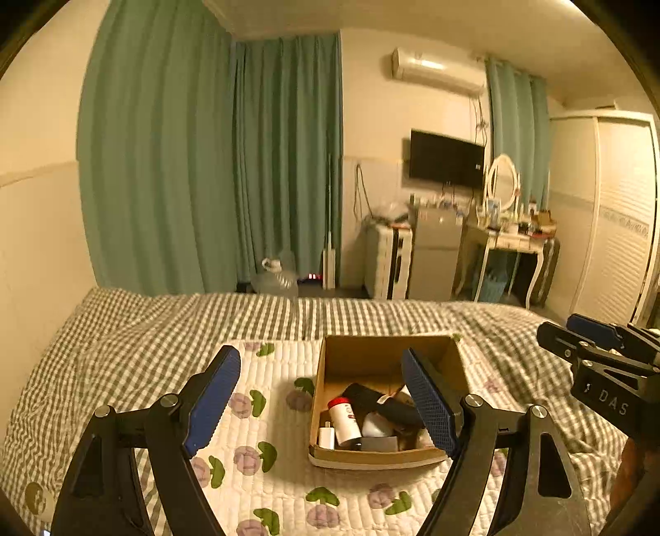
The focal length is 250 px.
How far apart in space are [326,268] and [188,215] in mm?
1342

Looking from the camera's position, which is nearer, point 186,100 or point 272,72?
point 186,100

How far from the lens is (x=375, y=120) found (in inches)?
71.08

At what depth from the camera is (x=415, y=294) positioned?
1955 mm

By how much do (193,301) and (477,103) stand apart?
273.3 cm

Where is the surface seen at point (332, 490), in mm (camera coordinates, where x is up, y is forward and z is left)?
(-299, 275, -18)

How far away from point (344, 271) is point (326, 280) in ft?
0.62

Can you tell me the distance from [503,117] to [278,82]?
2.14m

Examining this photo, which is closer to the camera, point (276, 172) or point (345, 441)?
point (345, 441)

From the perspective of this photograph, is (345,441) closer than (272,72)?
Yes

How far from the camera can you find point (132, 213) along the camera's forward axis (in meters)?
0.89

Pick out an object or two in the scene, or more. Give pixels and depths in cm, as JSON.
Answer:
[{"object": "red-capped white bottle", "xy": [345, 421], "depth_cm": 34.6}, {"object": "quilted bed", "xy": [264, 487], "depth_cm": 26.5}, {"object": "white charger", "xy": [327, 437], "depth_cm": 31.8}, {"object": "black remote", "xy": [382, 406], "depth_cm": 35.1}]

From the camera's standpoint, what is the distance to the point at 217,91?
1423mm

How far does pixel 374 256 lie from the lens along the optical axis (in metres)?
1.92

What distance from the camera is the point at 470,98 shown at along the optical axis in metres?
1.60

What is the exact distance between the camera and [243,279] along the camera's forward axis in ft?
7.56

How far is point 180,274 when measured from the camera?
126.9cm

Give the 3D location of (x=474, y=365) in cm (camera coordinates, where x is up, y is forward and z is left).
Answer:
(-16.8, 42.8, -31.4)
